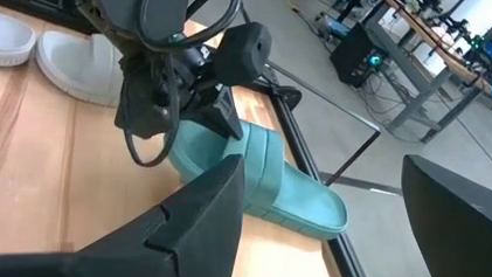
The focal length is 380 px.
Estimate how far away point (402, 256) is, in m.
2.209
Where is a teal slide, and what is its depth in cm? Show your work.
Position in the image: (290, 200)
Edges: (248, 213), (278, 133)
Span in the image = sqrt((278 - 248)^2 + (213 - 133)^2) = 85 px
Real span ≈ 10.5 cm
Depth = focal length * real span / span in the image = 380 * 10.5 / 85 = 46.9 cm
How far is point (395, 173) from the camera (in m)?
2.949
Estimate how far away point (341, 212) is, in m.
0.500
